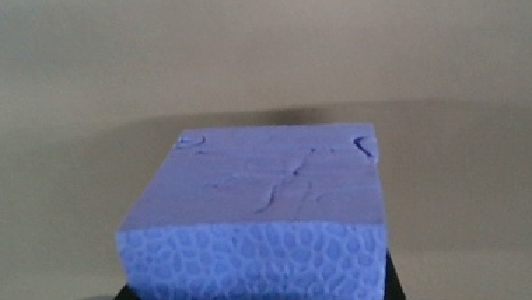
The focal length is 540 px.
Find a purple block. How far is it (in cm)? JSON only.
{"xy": [252, 244], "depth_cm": 11.7}
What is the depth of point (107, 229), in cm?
23.2
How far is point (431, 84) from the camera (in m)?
0.21
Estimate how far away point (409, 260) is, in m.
0.23
